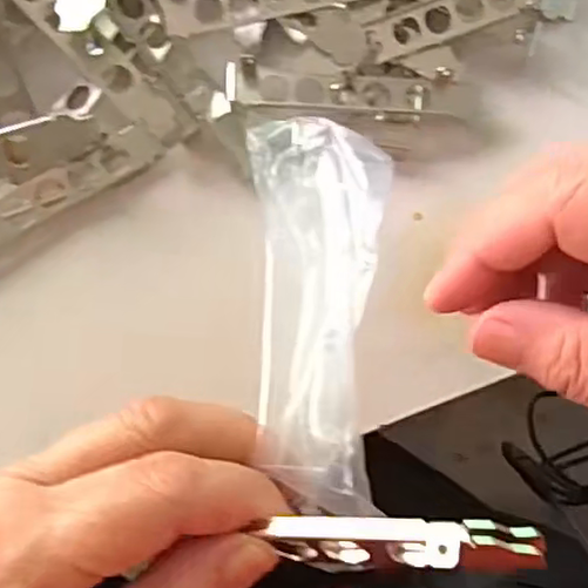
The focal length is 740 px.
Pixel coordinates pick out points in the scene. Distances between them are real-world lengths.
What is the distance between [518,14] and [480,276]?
199 mm

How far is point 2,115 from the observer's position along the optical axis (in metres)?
0.333

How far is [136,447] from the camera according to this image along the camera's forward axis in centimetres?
20.1

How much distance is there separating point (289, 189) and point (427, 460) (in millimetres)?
294

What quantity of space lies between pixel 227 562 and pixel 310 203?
138 mm

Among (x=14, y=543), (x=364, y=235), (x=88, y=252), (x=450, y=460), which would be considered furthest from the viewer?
(x=450, y=460)

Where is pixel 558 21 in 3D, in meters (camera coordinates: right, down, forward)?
(0.132, -0.135, 0.361)

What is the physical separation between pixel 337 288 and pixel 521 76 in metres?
0.172

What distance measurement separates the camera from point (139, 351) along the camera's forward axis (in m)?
0.349

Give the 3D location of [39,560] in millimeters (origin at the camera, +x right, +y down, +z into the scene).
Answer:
(-60, 64, 180)

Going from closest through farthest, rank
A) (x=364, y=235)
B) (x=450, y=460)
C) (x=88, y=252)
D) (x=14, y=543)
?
1. (x=14, y=543)
2. (x=364, y=235)
3. (x=88, y=252)
4. (x=450, y=460)

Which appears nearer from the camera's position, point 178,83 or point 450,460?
point 178,83

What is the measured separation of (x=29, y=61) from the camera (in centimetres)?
34.8

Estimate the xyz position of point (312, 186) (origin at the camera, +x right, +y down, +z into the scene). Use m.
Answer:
(0.008, -0.041, 0.286)

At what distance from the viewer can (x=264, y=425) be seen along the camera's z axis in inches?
8.61

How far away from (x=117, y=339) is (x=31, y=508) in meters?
0.164

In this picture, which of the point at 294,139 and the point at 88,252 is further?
the point at 88,252

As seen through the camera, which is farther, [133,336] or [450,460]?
[450,460]

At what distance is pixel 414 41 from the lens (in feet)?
1.129

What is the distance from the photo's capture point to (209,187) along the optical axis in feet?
1.157

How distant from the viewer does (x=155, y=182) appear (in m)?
0.349

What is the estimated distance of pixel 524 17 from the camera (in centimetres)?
34.0

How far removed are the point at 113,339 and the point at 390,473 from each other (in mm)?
255
